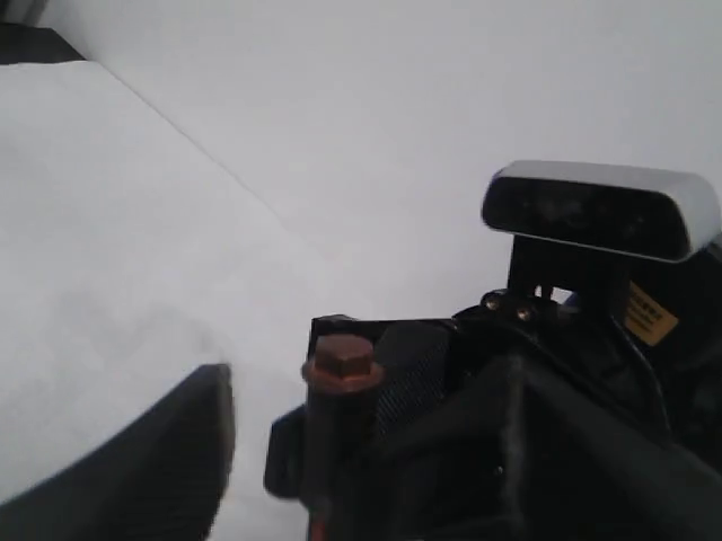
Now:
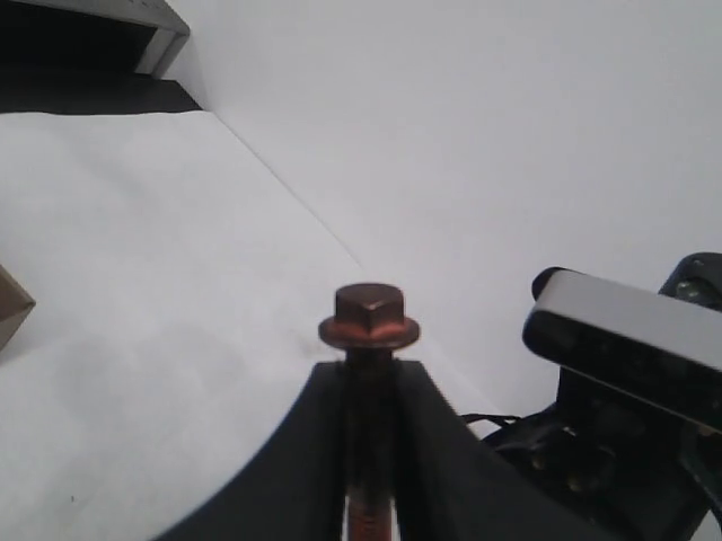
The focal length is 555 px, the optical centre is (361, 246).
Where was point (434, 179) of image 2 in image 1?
[345, 120]
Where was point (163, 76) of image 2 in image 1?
[36, 24]
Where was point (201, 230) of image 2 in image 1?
[87, 189]
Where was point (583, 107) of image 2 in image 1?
[489, 31]
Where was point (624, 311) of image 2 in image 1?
moved
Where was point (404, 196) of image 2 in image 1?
[316, 140]
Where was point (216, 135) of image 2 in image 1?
[103, 87]
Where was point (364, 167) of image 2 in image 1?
[271, 112]
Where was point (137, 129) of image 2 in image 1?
[3, 82]
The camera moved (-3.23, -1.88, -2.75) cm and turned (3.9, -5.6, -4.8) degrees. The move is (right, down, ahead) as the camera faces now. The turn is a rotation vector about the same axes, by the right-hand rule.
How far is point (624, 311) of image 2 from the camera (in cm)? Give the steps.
In image 1: it moved, so can't triangulate
Estimated depth ≈ 19.1 cm
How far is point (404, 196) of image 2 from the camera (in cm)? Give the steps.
In image 1: (316, 140)
Lens distortion: small
Without the rotation = (316, 140) rotated by (-3.9, 5.6, 4.8) degrees = (378, 178)
Parallax in x = 378 - 404 = -26 px
Pixels from centre = 378 - 361 = 17 px
Depth = (focal length * move right - pixels from centre * move ahead) / parallax = (555 * (-3.23) - 17 * (-2.75)) / (-26) = (-1792.65 - (-46.75)) / (-26) = -1745.9 / (-26) = 67.2 cm
